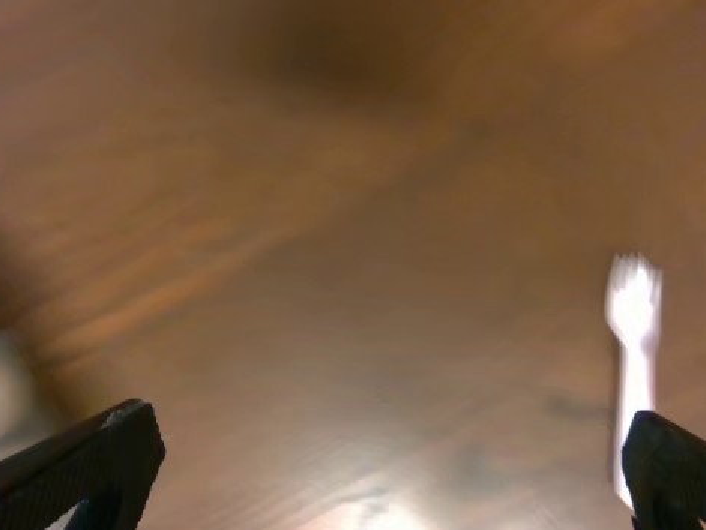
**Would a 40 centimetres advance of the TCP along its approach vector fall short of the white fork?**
no

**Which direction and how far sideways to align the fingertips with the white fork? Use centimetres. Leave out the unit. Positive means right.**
16.1

